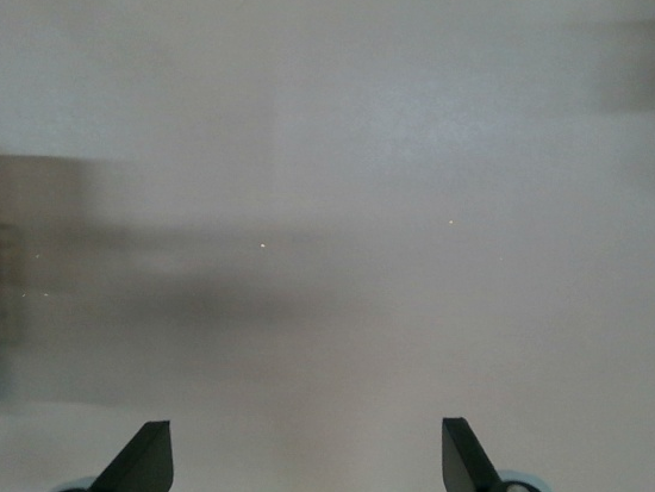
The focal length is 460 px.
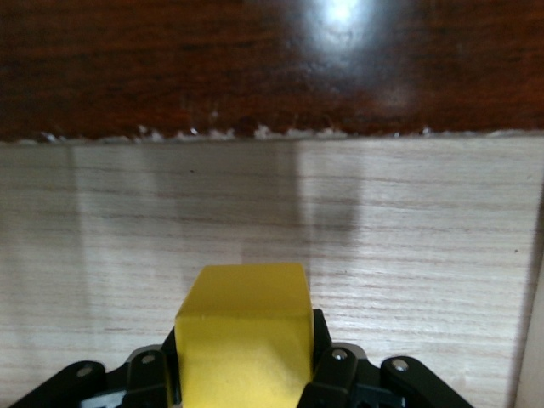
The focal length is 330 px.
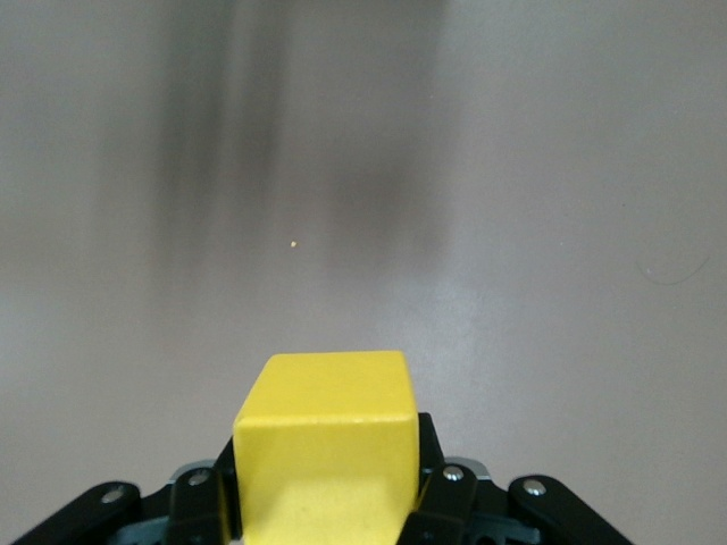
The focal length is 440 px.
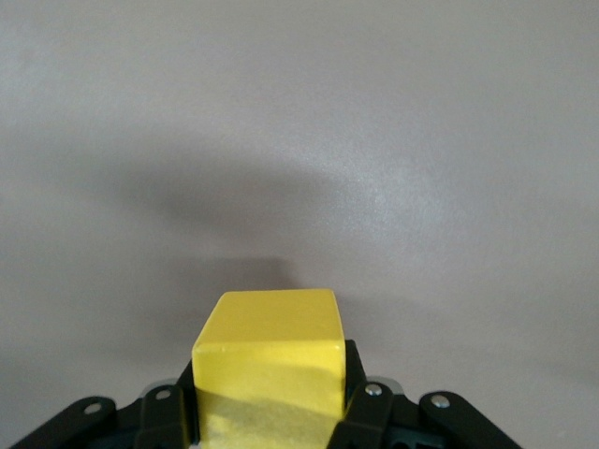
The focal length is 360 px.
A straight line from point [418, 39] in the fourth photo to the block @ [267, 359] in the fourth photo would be 0.183 m long.
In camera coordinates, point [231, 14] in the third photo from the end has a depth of 0.073 m.
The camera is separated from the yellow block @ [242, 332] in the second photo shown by 0.119 m.
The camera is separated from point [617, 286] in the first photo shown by 0.581 m.
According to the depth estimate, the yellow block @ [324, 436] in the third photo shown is 0.119 m from the camera.
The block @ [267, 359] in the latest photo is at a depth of 0.117 m.
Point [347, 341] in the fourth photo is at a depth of 0.154 m.
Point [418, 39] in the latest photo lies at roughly 0.197 m from the camera.
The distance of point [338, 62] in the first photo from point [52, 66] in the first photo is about 0.359 m.
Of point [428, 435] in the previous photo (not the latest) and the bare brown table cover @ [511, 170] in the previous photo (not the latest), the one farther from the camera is the bare brown table cover @ [511, 170] in the previous photo (not the latest).
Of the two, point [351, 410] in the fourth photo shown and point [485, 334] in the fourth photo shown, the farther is point [485, 334] in the fourth photo shown.
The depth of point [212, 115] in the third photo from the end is 0.076 m.
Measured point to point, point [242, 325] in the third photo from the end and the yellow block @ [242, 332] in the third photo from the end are 0.003 m apart.
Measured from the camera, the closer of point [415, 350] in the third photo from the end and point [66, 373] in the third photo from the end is point [66, 373] in the third photo from the end.
